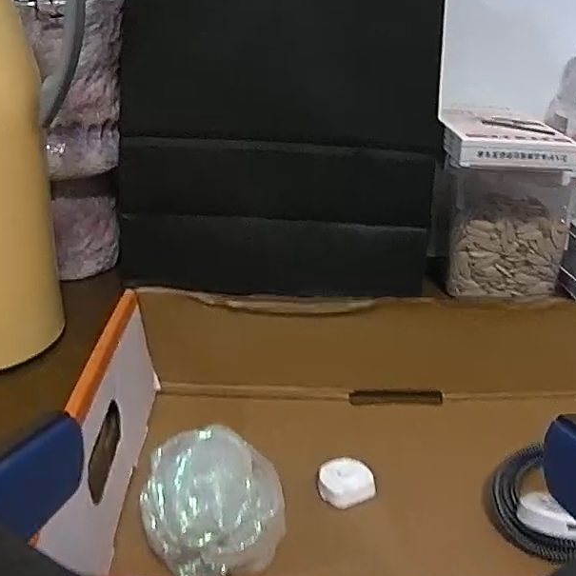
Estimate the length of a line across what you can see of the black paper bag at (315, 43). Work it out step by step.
Actual size ~ 24.8 cm
Edges: (123, 36), (440, 49)
Size in pixels = sqrt((440 - 123)**2 + (49 - 36)**2) = 317 px
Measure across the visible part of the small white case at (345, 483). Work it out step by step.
Actual size ~ 3.0 cm
Edges: (317, 483), (375, 483)
Size in pixels = 375 - 317 = 58 px
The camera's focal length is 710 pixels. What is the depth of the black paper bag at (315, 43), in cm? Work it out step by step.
Distance from the camera = focal length * actual size / size in pixels = 710 * 24.8 / 317 = 55.5 cm
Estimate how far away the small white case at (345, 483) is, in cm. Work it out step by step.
Distance from the camera = focal length * actual size / size in pixels = 710 * 3.0 / 58 = 36.7 cm
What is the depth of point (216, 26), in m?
0.526
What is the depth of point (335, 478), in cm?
34.9
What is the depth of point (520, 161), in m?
0.507
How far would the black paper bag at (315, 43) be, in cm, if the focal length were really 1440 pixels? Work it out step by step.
Distance from the camera = focal length * actual size / size in pixels = 1440 * 24.8 / 317 = 112.7 cm
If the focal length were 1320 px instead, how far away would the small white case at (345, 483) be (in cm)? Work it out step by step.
Distance from the camera = focal length * actual size / size in pixels = 1320 * 3.0 / 58 = 68.3 cm
